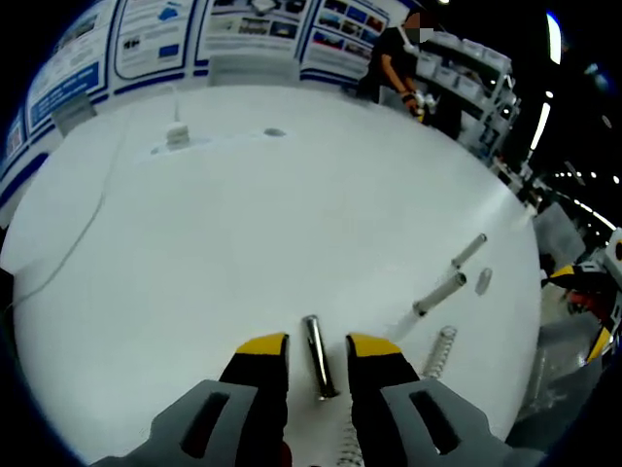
Measured from the camera, the point at (429,166) is 17.7 inches away.
Of the point at (360,329) and the point at (337,266), nearest the camera position is the point at (360,329).
From the lens, the point at (150,307) is about 4.3 inches away.
Looking at the point at (257,336) and the point at (198,211), the one further back is the point at (198,211).
The point at (340,371) appears at a camera distance of 4.7 inches.
Going straight from the point at (429,166) to the point at (337,266) covers 17.2 inches.
As the crow flies, the point at (198,211) to the point at (257,336) is 5.1 inches.
